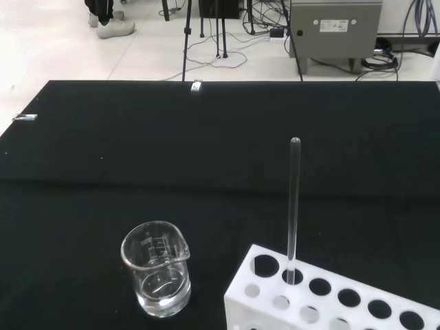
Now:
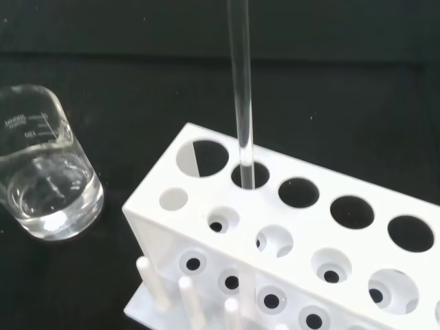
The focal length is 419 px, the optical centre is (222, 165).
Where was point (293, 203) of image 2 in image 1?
[317, 292]
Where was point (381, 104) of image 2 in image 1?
[365, 224]
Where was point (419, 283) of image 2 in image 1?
out of view
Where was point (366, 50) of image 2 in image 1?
[353, 184]
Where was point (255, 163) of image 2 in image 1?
[295, 269]
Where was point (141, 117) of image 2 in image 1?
[207, 231]
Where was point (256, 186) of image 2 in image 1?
[295, 283]
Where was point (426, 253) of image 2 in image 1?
[388, 320]
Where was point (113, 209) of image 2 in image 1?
[199, 297]
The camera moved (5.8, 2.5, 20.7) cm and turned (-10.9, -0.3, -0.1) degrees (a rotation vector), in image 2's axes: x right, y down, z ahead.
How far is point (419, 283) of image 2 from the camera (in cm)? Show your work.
Same point in image 1: out of view, so can't triangulate
Estimated depth ≈ 18.8 cm
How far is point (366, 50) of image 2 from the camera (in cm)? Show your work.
Same point in image 1: (353, 184)
Lens distortion: small
With the camera's turn undone = (353, 184) rotated by (10.9, 0.3, 0.1) degrees = (357, 104)
Shift in y = 104 - 50 = 54 px
Pixels from centre = 104 - 165 = -61 px
Depth = (focal length · move down - pixels from centre · move ahead) / shift = (419 · 2.5 - (-61) · 20.7) / 54 = (1047.5 - (-1262.7)) / 54 = 2310.2 / 54 = 42.8 cm
